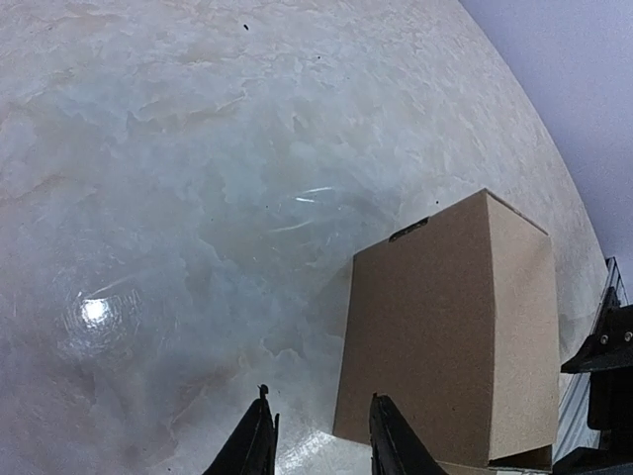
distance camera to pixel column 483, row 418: 4 inches
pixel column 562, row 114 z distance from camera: 21 inches
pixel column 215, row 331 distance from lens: 6 inches
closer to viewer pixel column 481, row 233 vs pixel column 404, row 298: pixel column 481, row 233
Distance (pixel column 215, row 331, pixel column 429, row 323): 4 inches
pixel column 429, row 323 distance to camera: 6 inches
